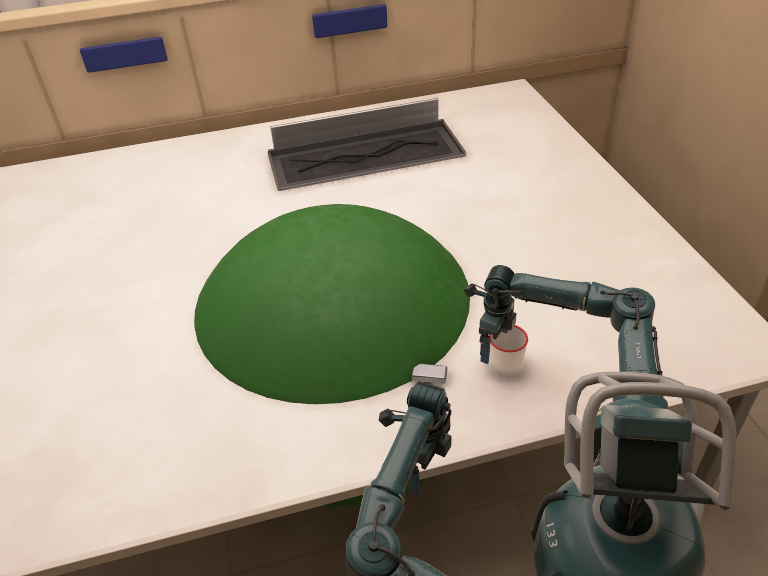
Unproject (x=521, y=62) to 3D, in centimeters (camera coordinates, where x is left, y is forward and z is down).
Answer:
(-65.5, 327.6, -107.4)

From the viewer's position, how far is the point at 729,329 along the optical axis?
1957 millimetres

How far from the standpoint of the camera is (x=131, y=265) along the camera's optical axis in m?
2.31

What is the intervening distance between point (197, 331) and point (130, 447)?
0.41 metres

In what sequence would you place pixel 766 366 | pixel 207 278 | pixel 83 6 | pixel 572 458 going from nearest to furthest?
pixel 572 458 → pixel 766 366 → pixel 207 278 → pixel 83 6

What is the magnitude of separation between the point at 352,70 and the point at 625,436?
248.7 centimetres

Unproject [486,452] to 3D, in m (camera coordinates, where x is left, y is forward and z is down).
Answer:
(-0.252, 1.689, 0.404)

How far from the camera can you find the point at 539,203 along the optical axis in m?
2.46

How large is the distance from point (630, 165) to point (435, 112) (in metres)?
1.27

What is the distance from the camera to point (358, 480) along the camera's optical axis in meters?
1.65

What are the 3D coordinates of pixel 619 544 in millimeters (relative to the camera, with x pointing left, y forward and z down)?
(-355, 1036, 387)

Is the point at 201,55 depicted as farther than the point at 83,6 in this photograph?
Yes

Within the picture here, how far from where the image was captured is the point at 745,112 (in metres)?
2.68

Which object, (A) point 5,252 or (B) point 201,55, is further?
(B) point 201,55

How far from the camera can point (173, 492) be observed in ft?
5.41

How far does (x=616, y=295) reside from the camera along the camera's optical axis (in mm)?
1482

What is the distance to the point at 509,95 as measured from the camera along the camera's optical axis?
3103mm

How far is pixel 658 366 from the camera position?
137.0 cm

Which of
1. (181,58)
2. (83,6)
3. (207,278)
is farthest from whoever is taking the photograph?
(181,58)

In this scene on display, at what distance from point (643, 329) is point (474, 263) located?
862 mm

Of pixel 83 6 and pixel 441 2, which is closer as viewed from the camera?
pixel 83 6

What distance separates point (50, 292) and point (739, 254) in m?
2.66

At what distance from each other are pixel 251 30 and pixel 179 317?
1.38 m
